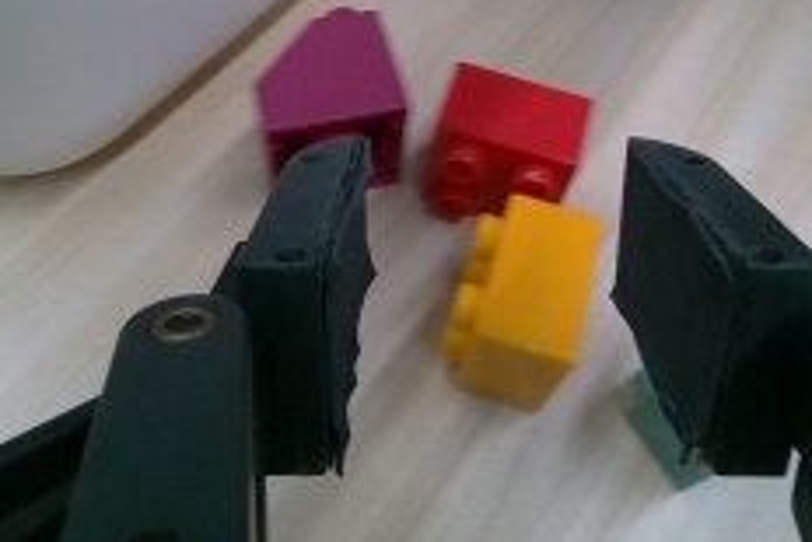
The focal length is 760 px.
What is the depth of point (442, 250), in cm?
17.9
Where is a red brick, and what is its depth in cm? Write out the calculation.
Position in the image: (505, 138)
Edge pixels: (437, 135), (571, 173)
Apparent size = sqrt((571 - 437)^2 + (173 - 135)^2) = 139 px
True size: about 2.9 cm
Depth = focal length * true size / apparent size = 760 * 2.9 / 139 = 15.9 cm
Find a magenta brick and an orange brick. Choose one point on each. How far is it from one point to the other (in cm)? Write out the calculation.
Magenta brick: at (337, 89), depth: about 16.2 cm
Orange brick: at (526, 302), depth: about 14.0 cm
Offset across the image: about 5.6 cm
Depth offset = 16.2 - 14.0 = 2.2 cm
Straight-line distance = sqrt(offset across the image^2 + depth offset^2) = sqrt(5.6^2 + 2.2^2) = 6.0 cm
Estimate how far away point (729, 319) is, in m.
0.067
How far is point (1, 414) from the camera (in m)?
0.149
